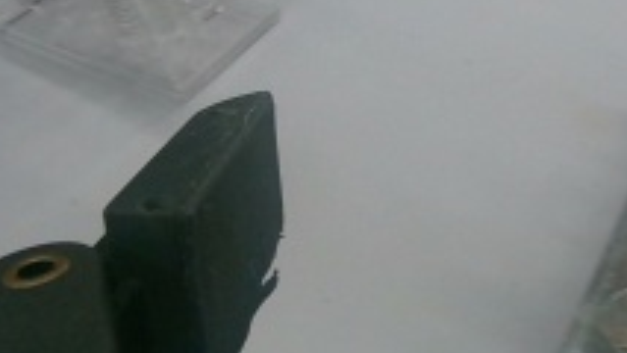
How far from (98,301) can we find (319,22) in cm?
31.8

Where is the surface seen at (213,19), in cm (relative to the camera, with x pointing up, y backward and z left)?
(8.5, -35.7, 5.2)

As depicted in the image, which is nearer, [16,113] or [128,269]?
[128,269]

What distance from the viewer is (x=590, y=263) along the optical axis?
23.6 cm

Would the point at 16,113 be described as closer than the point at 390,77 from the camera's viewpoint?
No

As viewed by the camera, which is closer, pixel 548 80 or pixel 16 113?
pixel 548 80

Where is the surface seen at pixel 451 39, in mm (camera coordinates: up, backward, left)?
(74, -338, -75)

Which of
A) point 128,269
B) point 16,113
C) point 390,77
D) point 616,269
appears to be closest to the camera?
point 128,269

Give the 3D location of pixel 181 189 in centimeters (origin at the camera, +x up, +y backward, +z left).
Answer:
(-0.1, -7.8, 1.5)

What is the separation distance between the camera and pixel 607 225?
245 millimetres

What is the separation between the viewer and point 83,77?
37.3cm

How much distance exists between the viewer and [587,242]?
0.241 m

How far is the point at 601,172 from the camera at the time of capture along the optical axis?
0.261 m

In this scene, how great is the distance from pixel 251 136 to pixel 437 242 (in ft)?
0.583

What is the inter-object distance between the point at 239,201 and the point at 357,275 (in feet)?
0.567

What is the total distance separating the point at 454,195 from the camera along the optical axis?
0.885ft

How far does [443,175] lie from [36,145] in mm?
200

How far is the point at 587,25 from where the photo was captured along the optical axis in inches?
12.86

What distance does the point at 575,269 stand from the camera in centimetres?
23.5

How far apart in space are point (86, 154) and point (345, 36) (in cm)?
14.4

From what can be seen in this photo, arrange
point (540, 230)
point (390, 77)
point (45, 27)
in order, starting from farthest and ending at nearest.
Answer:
1. point (45, 27)
2. point (390, 77)
3. point (540, 230)

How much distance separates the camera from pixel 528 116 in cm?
29.1

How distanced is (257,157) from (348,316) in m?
0.161
